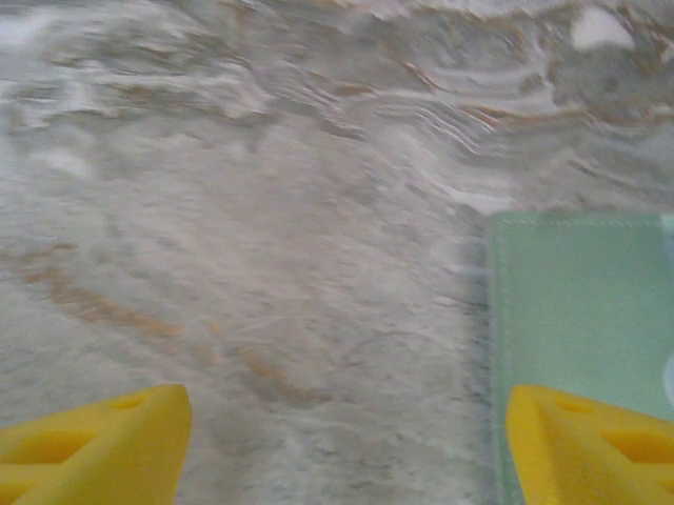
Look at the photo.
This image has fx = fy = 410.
What depth does the camera see point [503, 298] at?
(A) 0.08m
(B) 0.13m
-> (B)
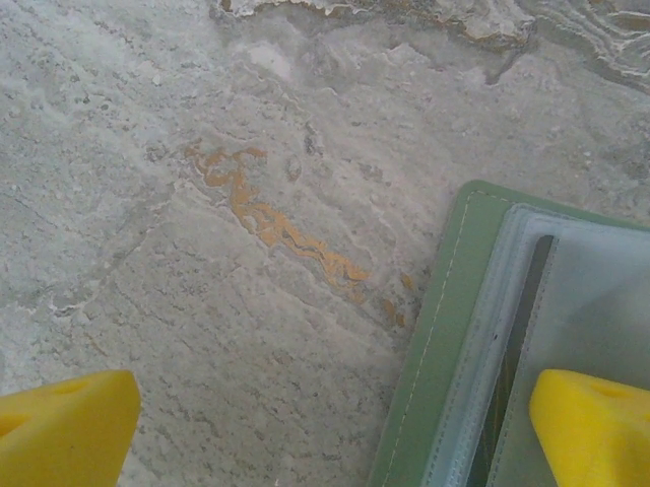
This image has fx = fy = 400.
What depth does the camera see point [46, 70] at?
(A) 0.14m
(B) 0.24m
(C) 0.05m
(D) 0.09m
-> (A)
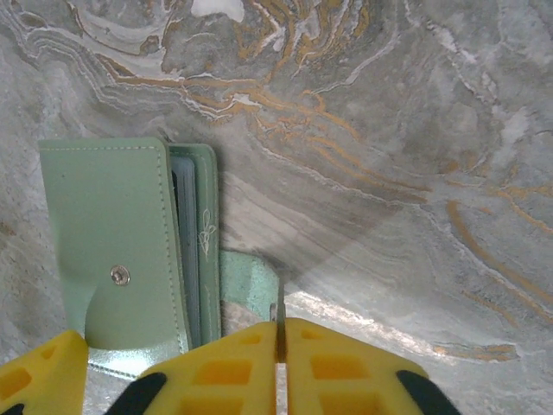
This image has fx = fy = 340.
What depth does the camera see point [89, 67] at?
(A) 0.24m
(B) 0.14m
-> (B)
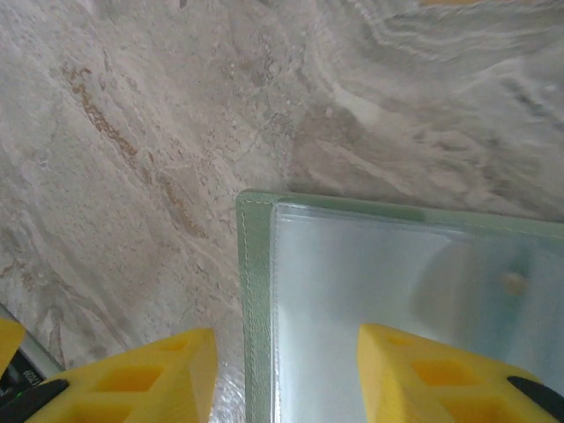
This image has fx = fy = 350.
What depth does the camera see point [198, 233] at?
(A) 0.24m
(B) 0.15m
-> (B)
